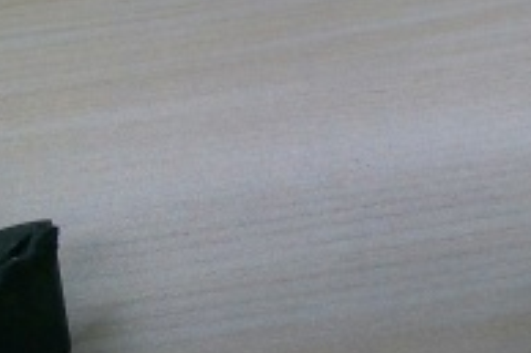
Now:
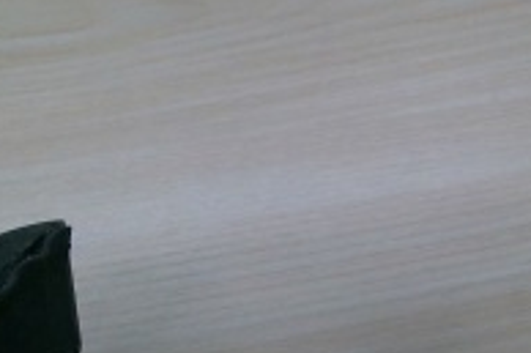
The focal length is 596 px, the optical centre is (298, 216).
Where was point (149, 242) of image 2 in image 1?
[306, 196]
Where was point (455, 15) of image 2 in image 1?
out of view
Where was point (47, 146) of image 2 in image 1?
[177, 82]
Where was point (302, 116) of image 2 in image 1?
[480, 47]
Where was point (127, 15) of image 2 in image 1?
out of view
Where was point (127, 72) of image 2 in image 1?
out of view
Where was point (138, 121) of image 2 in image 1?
[282, 53]
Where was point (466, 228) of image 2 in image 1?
out of view
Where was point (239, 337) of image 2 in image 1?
[427, 317]
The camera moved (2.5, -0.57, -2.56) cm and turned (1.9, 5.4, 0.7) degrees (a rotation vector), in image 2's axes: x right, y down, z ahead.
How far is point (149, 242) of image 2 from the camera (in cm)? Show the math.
Match in image 1: (306, 196)
Lens distortion: small
Corrected for the turn = (306, 196) rotated by (-1.9, -5.4, -0.7) degrees = (250, 216)
Shift in x = 250 − 149 = 101 px
Pixels from centre = 250 − 298 = -48 px
Depth = (focal length × move right − pixels from centre × move ahead) ÷ shift = (596 × 2.5 − (-48) × (-2.56)) ÷ 101 = (1490 − 122.88) ÷ 101 = 1367.12 ÷ 101 = 13.5 cm
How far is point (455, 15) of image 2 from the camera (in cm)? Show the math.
Match in image 1: out of view, so can't triangulate
Estimated depth ≈ 17.6 cm
